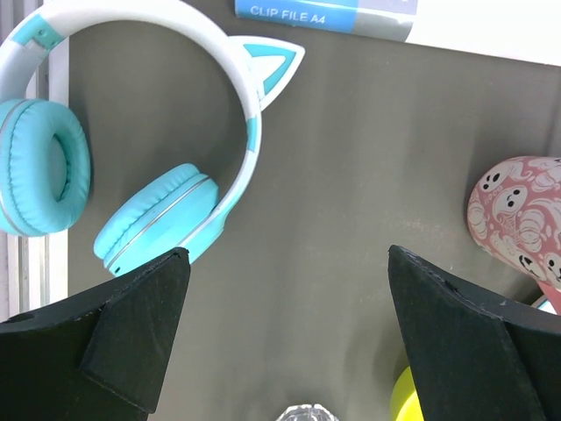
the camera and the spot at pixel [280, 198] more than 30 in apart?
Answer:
No
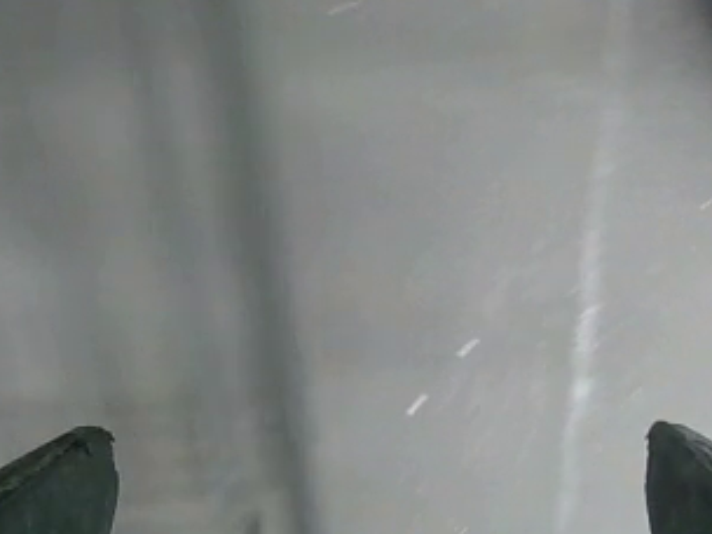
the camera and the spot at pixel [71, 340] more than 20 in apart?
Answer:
No
